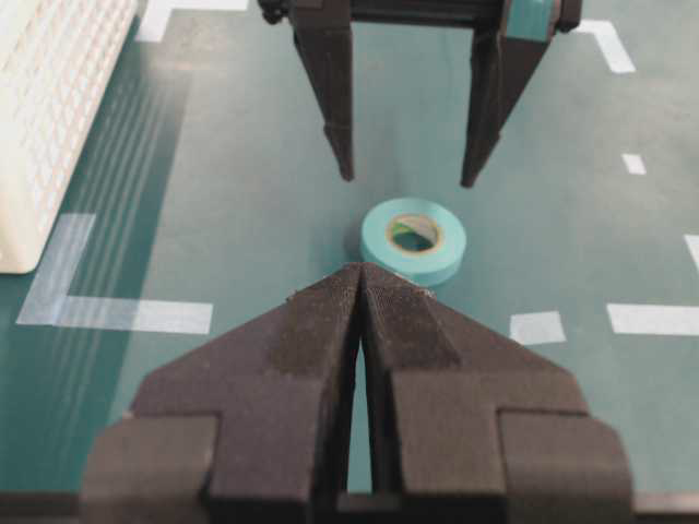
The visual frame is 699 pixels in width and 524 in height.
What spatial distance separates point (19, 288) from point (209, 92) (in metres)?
0.183

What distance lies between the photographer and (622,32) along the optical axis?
54.5cm

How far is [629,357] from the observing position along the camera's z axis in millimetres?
332

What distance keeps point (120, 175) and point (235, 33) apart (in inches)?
6.48

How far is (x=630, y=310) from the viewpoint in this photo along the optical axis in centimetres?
35.2

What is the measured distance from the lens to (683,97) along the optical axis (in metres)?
0.489

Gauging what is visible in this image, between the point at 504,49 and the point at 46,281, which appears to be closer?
the point at 504,49

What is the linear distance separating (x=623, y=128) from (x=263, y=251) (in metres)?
0.260

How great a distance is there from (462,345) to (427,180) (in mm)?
322

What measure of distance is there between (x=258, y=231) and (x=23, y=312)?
120 mm

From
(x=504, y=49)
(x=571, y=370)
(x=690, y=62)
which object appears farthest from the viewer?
(x=690, y=62)

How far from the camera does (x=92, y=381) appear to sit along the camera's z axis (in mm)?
301

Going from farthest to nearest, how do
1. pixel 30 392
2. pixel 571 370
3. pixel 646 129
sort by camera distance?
1. pixel 646 129
2. pixel 571 370
3. pixel 30 392

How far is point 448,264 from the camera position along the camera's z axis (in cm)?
34.5

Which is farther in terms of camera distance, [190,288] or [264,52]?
[264,52]

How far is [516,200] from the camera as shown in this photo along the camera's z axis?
1.317 feet

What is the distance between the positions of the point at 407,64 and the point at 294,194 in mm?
158

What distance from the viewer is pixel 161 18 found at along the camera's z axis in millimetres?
504

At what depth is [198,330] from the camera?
0.324 metres

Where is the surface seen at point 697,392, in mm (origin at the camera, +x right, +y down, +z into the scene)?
(168, 64, 322)

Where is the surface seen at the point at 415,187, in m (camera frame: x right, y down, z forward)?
(0.045, -0.040, 0.403)

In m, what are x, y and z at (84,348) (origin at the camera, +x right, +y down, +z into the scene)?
(-0.113, 0.042, 0.312)

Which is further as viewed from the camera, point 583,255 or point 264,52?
point 264,52
